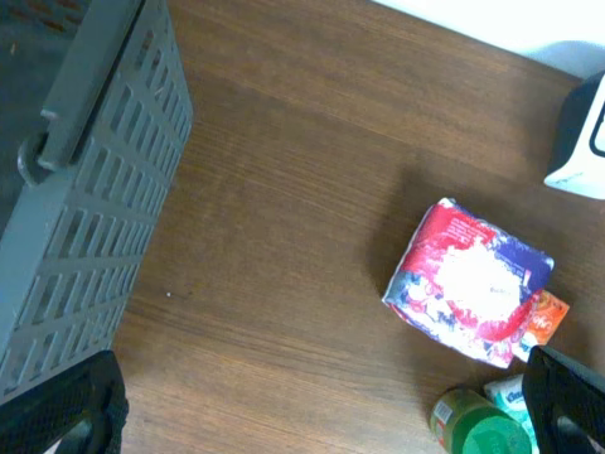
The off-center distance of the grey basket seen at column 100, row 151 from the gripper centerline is 12 centimetres left.
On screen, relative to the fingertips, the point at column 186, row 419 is lower.
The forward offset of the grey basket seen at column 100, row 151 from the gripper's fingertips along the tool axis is 13 centimetres.
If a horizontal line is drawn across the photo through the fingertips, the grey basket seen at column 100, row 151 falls above it.
